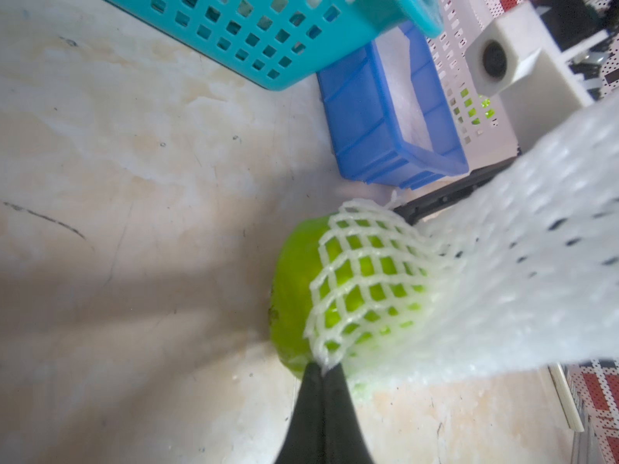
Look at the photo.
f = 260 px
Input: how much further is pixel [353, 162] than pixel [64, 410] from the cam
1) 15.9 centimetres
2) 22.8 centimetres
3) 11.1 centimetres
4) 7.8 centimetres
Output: 3
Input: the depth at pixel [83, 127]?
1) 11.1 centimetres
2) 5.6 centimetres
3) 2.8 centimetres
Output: 1
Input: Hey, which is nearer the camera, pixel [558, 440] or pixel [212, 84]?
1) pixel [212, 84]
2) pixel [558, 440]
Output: 1
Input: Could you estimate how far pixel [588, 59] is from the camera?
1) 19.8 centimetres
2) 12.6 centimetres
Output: 2
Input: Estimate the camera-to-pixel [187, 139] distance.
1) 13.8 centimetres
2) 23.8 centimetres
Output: 1
